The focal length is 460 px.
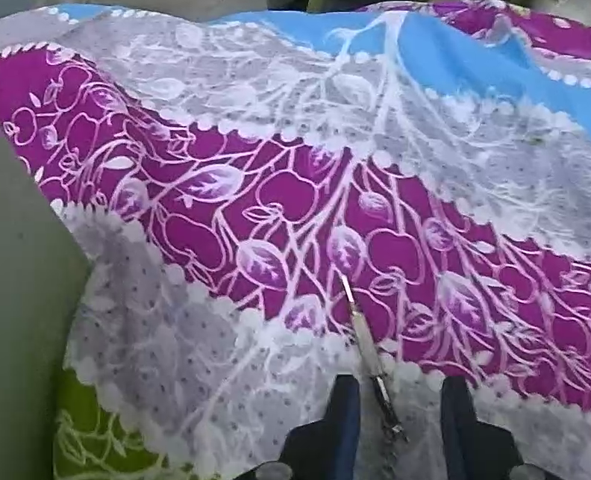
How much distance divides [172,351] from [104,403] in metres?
0.025

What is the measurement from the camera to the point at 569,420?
0.125 metres

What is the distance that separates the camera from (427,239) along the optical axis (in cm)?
14.9

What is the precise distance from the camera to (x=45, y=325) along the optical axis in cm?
10.8

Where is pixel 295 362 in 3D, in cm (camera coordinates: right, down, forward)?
(-0.1, 3.5, 13.0)

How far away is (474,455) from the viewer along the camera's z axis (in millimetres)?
80

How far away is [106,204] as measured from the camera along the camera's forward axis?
133 mm

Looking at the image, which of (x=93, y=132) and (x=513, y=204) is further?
(x=513, y=204)

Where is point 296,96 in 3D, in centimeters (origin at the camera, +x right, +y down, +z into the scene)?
(-0.1, -5.4, 16.9)

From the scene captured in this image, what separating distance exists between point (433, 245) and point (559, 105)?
3.69 inches

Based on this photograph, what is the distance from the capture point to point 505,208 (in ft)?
0.543

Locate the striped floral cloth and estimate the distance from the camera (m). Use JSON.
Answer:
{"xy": [553, 257], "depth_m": 0.156}

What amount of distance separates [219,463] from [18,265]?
2.86 inches

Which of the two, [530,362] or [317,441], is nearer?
[317,441]

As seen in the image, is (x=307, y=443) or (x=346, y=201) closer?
(x=307, y=443)

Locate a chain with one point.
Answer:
[375,368]

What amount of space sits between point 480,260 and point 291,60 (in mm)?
109

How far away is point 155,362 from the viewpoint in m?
0.123

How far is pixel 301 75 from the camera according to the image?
0.572ft
